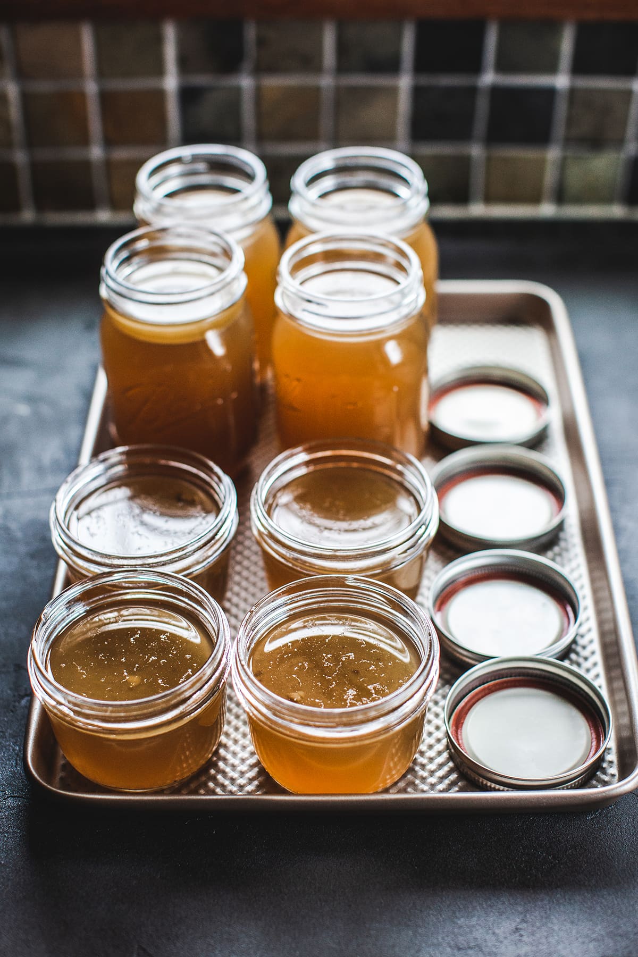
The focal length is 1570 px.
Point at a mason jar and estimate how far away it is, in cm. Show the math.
Pixel: (180, 343)
Endpoints: (159, 229), (220, 467)
Size in the image = √((220 - 159)² + (467 - 229)²) = 246 px
Actual size ≈ 12.2 cm
Depth = focal length · actual size / size in the image = 1570 · 12.2 / 246 = 77.9 cm
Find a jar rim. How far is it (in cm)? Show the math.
Pixel: (325, 600)
Endpoints: (233, 660), (438, 652)
Size in the image = √((438 - 233)² + (660 - 652)²) = 205 px
Actual size ≈ 8.7 cm
Depth = focal length · actual size / size in the image = 1570 · 8.7 / 205 = 66.6 cm
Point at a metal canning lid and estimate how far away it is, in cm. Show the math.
Pixel: (526, 724)
Endpoints: (444, 719), (610, 730)
Size in the image = √((610 - 444)² + (730 - 719)²) = 166 px
Actual size ≈ 7.4 cm
Depth = focal length · actual size / size in the image = 1570 · 7.4 / 166 = 70.0 cm
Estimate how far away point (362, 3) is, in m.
0.982
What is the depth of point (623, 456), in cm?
86.9
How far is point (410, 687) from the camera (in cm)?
64.8
